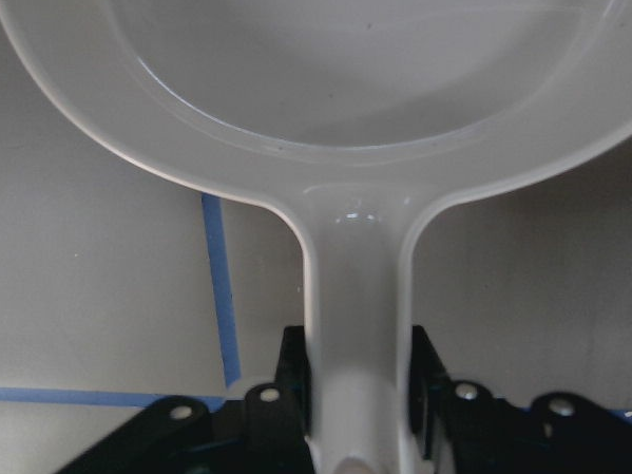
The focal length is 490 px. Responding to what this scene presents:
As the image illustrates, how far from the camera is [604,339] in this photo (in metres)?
0.233

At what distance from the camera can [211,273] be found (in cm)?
24.9

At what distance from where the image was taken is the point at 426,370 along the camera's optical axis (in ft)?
0.403

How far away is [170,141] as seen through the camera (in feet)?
0.500

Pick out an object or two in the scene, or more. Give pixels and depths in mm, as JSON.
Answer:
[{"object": "beige plastic dustpan", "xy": [365, 51], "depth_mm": 169}]

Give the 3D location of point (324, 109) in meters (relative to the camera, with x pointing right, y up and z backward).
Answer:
(0.003, 0.045, -0.174)

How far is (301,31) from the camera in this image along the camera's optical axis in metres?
0.169

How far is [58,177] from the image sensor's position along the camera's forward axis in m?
0.246

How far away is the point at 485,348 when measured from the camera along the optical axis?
0.792 feet

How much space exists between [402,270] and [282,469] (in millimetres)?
67

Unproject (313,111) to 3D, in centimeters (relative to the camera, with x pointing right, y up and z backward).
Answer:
(-0.1, 4.5, -17.4)

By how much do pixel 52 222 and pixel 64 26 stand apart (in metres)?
0.133

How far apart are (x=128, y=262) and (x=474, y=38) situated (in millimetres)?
192

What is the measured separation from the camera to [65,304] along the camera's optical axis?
26.4 centimetres

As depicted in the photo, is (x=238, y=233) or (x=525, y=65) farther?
(x=238, y=233)

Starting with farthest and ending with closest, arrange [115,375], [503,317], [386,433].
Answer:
1. [115,375]
2. [503,317]
3. [386,433]

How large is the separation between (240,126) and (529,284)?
0.152m

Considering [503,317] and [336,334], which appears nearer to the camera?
[336,334]
